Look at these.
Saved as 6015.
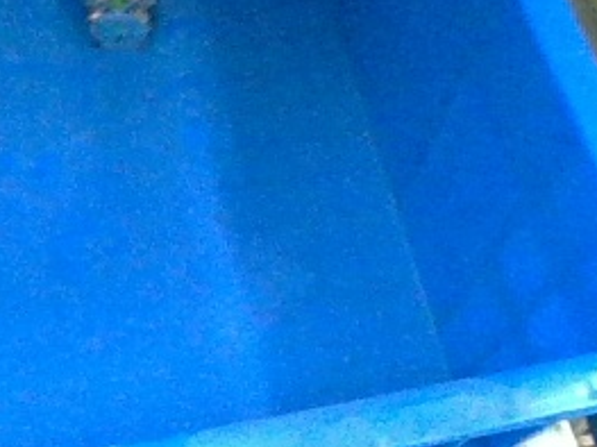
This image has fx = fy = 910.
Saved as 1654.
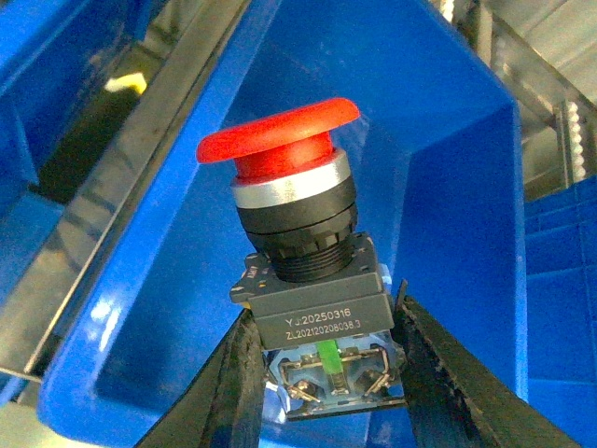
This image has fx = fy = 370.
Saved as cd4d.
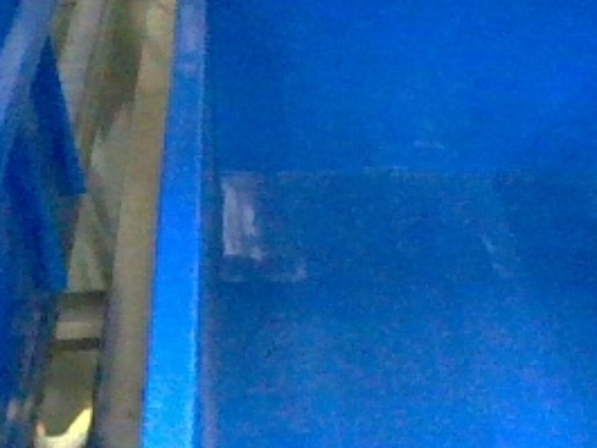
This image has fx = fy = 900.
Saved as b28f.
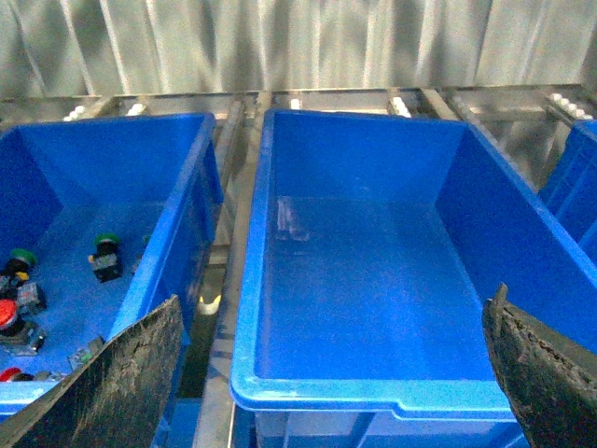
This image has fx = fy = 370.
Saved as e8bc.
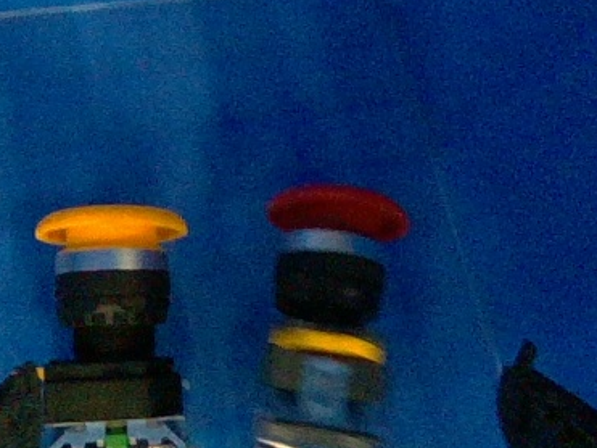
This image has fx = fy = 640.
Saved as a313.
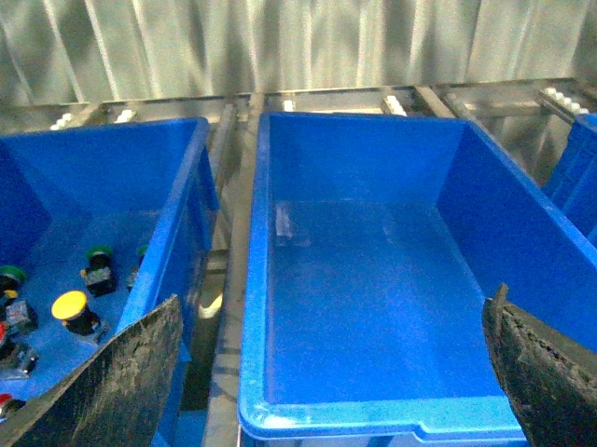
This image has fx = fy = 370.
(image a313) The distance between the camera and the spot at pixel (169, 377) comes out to 10 centimeters.
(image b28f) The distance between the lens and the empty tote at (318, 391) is 25 centimeters.
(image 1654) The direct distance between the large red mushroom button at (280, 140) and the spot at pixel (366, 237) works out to 4 centimeters.
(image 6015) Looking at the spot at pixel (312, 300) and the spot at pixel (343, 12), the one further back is the spot at pixel (343, 12).
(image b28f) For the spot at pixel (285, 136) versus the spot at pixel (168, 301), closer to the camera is the spot at pixel (168, 301).
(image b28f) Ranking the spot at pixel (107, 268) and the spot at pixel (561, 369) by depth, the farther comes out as the spot at pixel (107, 268).
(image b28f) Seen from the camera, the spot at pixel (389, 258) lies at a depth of 60 centimeters.
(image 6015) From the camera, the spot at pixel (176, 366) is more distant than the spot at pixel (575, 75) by 10 centimeters.
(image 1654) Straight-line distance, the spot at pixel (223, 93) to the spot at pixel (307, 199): 17 centimeters.
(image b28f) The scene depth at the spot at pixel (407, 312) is 52 centimeters.
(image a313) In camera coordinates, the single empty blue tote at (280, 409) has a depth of 23 centimeters.
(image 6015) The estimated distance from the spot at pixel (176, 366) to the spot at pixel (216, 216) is 8 centimeters.
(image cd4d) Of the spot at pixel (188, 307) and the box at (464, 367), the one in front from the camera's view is the spot at pixel (188, 307).
